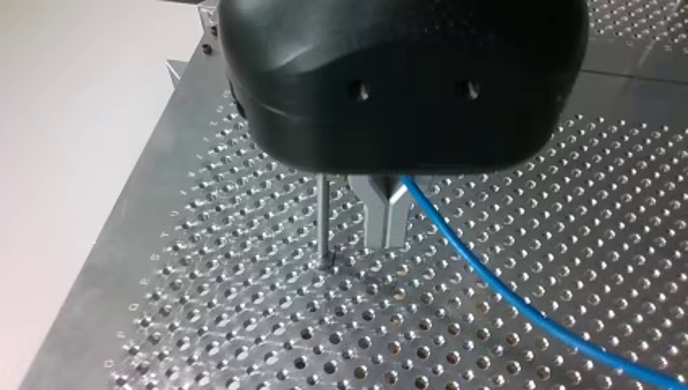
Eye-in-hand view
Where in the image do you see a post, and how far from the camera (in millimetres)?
(x=323, y=220), 326 millimetres
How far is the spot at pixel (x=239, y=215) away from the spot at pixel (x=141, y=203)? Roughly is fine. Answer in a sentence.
The vector from the spot at pixel (x=239, y=215) to the spot at pixel (x=141, y=203) has a length of 79 millimetres.
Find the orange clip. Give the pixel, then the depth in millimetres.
I can't tell, because I don't see any orange clip.
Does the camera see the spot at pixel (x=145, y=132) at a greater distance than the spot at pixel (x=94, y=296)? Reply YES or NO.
YES
